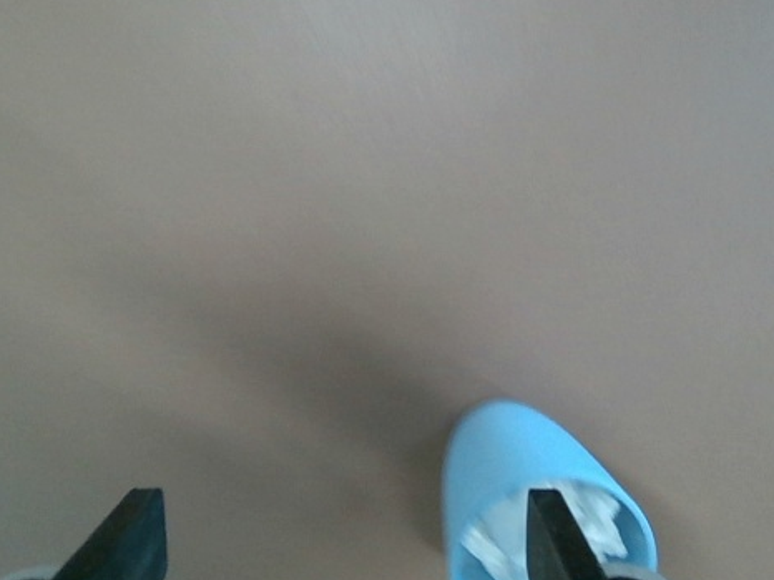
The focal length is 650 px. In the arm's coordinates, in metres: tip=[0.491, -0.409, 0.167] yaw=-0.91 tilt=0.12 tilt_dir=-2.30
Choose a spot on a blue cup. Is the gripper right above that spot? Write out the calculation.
Blue cup: pixel (509, 449)
Going straight down, the gripper lands at: (359, 318)
Gap right in the image ≈ 0.064 m
Gap up in the image ≈ -0.042 m
Image right, in the arm's axes = (cos(yaw), sin(yaw)) = (cos(-0.91), sin(-0.91)) = (0.614, -0.790)
Image up, in the arm's axes = (-sin(yaw), cos(yaw)) = (0.790, 0.614)
Move = gap right · image right + gap up · image up = 0.064 · (0.614, -0.790) + (-0.042) · (0.790, 0.614) = (0.006, -0.076) m
New position = tip + move = (0.491, -0.409) + (0.006, -0.076) = (0.497, -0.485) m
Distance to move = √(0.006² + (-0.076)²) = 0.076 m
Lined up (within 0.02 m)? 0.076 ≥ 0.02, so no
